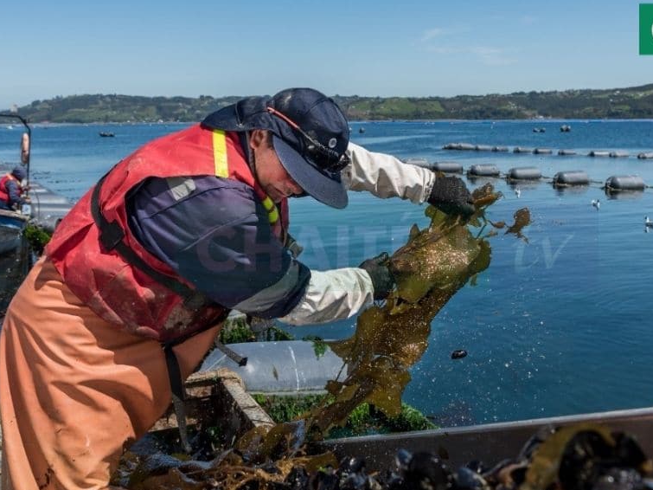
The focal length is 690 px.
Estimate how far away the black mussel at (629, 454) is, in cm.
149.5
